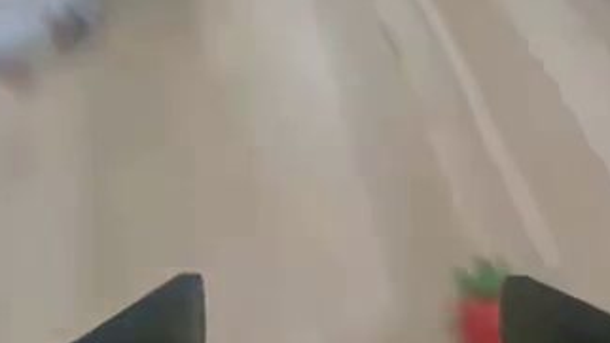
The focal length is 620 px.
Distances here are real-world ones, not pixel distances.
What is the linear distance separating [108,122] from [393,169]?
8.61 inches

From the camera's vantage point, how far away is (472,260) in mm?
351

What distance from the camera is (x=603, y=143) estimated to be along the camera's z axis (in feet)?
1.288

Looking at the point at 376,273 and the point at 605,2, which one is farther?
the point at 605,2

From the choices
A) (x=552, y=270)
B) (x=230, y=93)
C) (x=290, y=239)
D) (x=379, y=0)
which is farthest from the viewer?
(x=379, y=0)

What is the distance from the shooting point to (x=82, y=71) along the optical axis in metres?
0.514

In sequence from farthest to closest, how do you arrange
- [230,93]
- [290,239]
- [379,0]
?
[379,0], [230,93], [290,239]

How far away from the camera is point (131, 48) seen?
1.717ft

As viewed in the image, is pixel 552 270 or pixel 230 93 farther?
pixel 230 93

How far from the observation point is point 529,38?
0.462m

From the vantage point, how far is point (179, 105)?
1.541 ft

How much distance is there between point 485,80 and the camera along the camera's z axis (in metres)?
0.442

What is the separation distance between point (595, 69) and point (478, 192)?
0.136 metres

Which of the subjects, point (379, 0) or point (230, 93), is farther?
point (379, 0)

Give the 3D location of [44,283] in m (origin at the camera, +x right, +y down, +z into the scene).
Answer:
(-0.163, 0.070, 0.378)

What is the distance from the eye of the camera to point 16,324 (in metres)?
0.361

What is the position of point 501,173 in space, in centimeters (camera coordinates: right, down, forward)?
(12.1, 0.2, 38.8)

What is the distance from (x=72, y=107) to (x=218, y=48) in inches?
4.92

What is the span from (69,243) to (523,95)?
1.047 ft

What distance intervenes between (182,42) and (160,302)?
0.452 metres

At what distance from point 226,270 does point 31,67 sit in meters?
0.285

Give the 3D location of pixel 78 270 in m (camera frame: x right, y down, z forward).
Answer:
(-0.143, 0.062, 0.381)

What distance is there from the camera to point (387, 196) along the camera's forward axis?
0.389 meters
